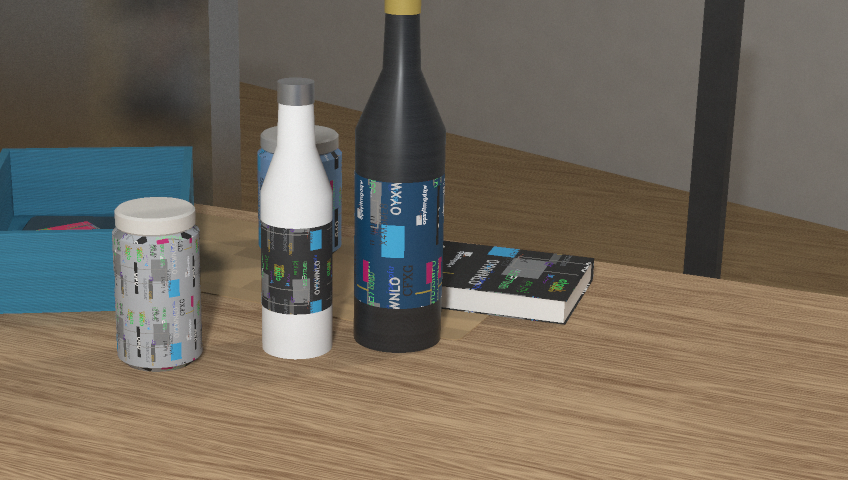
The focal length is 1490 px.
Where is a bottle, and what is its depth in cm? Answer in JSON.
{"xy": [296, 233], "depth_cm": 121.9}
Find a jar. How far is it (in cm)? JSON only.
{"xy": [157, 284], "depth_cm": 119.3}
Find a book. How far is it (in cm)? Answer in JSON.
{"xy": [513, 282], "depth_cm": 137.6}
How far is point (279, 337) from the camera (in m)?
1.25
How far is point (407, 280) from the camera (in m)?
1.25
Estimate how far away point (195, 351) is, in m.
1.23
